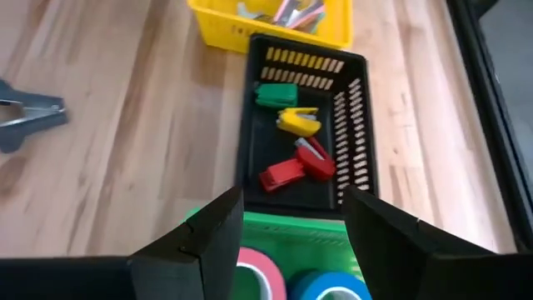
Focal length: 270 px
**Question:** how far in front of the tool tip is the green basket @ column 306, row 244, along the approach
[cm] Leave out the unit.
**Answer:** 9.4

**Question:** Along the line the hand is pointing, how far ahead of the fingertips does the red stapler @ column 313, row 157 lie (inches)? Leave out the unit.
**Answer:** 5.2

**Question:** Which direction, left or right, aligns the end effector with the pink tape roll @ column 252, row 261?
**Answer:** left

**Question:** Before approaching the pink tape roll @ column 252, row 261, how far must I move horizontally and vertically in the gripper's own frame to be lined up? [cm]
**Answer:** left: 2.2, then down: 7.1

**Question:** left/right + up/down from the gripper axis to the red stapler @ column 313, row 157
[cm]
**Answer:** right: 2.8, then down: 3.6

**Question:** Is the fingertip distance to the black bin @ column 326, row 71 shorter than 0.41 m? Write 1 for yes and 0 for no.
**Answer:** 1

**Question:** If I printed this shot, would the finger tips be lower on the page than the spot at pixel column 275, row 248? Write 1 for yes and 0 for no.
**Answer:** 0

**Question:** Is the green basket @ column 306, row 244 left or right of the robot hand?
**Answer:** right

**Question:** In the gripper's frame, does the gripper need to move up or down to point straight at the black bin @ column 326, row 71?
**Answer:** up

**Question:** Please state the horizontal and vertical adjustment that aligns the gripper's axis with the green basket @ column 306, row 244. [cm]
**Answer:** right: 2.0, then down: 10.1

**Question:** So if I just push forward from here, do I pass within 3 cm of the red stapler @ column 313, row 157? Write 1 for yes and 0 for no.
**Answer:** 0

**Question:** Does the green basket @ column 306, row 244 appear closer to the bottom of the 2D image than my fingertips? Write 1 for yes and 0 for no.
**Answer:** 1

